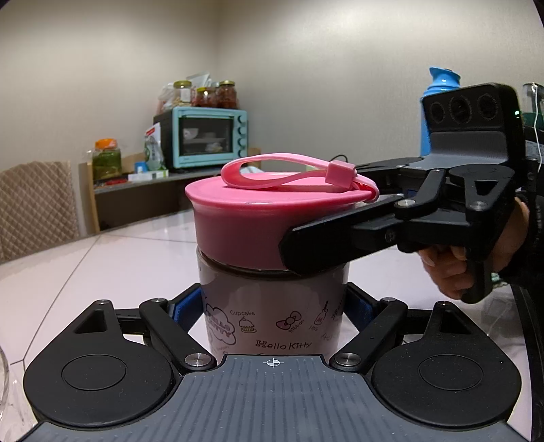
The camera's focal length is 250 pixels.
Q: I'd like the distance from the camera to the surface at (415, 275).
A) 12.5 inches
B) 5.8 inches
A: A) 12.5 inches
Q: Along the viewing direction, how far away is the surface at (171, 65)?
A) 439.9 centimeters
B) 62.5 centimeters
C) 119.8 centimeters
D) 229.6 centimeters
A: C) 119.8 centimeters
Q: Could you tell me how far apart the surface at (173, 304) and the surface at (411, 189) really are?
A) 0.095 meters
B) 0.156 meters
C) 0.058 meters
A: B) 0.156 meters
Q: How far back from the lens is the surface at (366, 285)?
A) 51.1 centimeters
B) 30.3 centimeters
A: B) 30.3 centimeters
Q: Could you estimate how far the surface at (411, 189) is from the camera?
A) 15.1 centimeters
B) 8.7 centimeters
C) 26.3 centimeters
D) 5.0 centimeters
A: A) 15.1 centimeters
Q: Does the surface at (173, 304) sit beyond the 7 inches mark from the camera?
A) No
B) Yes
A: A) No
